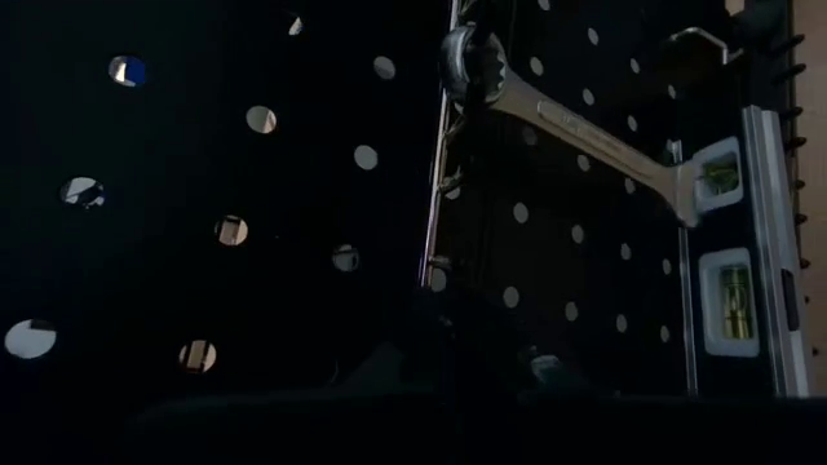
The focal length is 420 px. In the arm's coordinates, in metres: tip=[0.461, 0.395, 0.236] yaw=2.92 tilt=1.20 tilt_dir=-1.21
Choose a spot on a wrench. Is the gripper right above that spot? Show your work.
Wrench: pixel (514, 98)
Spot straight below the gripper: (730, 382)
Offset right in the image ≈ 0.021 m (measured in the arm's xy plane; from this camera angle, the point appears left of the landing spot)
Offset up in the image ≈ 0.068 m
Image right, in the arm's axes = (cos(yaw), sin(yaw)) = (cos(2.92), sin(2.92)) = (-0.976, 0.220)
Image up, in the arm's axes = (-sin(yaw), cos(yaw)) = (-0.220, -0.976)
Move = offset right × image right + offset up × image up = 0.021 × (-0.976, 0.220) + 0.068 × (-0.220, -0.976) = (-0.035, -0.062) m
New position = tip + move = (0.461, 0.395) + (-0.035, -0.062) = (0.426, 0.333) m
Distance to move = √((-0.035)² + (-0.062)²) = 0.071 m
Lined up (within 0.02 m)? 0.071 ≥ 0.02, so no
